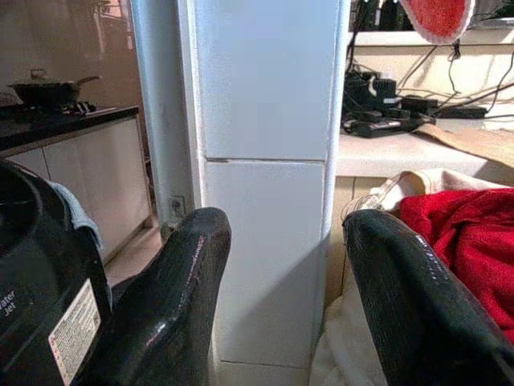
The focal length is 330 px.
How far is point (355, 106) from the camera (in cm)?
89.0
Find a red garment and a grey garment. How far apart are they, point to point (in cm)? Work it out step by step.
Red garment: pixel (467, 225), depth ≈ 29.1 cm
Grey garment: pixel (81, 220), depth ≈ 28.5 cm
Difference across the image ≈ 34.5 cm
Depth difference = 29.1 - 28.5 = 0.6 cm
Total distance = sqrt(difference across the image^2 + depth difference^2) = sqrt(34.5^2 + 0.6^2) = 34.5 cm
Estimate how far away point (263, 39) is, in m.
0.294
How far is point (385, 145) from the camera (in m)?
0.666
